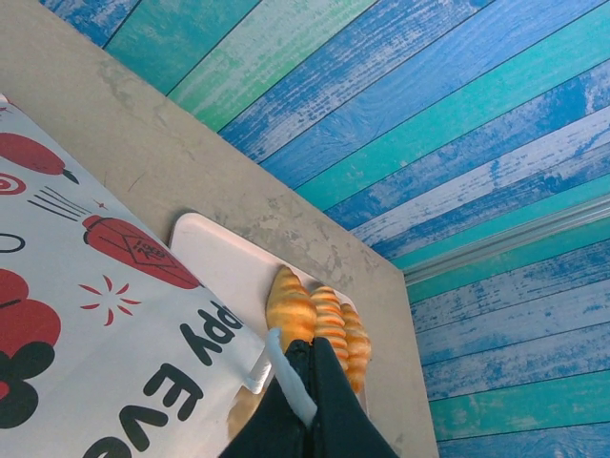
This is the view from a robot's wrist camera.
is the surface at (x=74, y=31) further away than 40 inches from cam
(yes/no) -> no
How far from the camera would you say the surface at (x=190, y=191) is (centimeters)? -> Looks like 48 centimeters.
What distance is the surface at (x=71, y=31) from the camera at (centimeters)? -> The camera is 43 centimeters from the surface at (x=71, y=31).
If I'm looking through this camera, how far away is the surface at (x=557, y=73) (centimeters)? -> About 55 centimeters from the camera.
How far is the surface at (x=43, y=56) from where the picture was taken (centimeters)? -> Close to 39 centimeters.
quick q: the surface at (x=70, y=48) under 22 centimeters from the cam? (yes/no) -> no
